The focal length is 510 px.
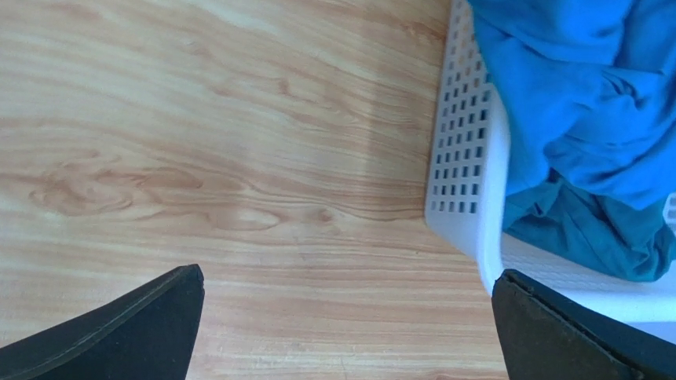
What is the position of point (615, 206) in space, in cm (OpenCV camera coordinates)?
(17.7, 1.1, 31.7)

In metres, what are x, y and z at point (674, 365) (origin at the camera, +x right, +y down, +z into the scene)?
(0.051, 0.027, 0.074)

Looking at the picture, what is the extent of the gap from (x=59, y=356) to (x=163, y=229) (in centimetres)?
20.2

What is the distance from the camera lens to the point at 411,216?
0.36 m

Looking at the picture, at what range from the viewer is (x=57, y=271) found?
255 mm

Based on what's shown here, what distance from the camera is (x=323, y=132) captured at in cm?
32.4

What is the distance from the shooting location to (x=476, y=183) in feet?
0.92

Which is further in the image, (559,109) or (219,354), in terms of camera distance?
(219,354)

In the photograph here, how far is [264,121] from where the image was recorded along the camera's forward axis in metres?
0.30

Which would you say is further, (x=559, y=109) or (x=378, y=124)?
(x=378, y=124)

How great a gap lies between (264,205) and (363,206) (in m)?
0.07

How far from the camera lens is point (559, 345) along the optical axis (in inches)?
3.97

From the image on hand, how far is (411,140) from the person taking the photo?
35.5 cm

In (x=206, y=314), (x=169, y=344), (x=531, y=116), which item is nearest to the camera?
(x=169, y=344)

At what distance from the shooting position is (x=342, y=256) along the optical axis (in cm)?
33.2

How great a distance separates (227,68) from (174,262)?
114 millimetres

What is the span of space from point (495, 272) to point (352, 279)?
11.1 cm

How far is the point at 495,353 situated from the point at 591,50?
25.4cm

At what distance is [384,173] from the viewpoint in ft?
1.13

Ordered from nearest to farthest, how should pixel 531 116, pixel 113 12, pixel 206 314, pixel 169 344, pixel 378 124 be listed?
pixel 169 344 < pixel 531 116 < pixel 113 12 < pixel 206 314 < pixel 378 124

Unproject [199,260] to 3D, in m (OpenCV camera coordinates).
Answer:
(-0.079, 0.040, 0.288)

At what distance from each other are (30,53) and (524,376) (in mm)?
258

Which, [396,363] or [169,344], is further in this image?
[396,363]
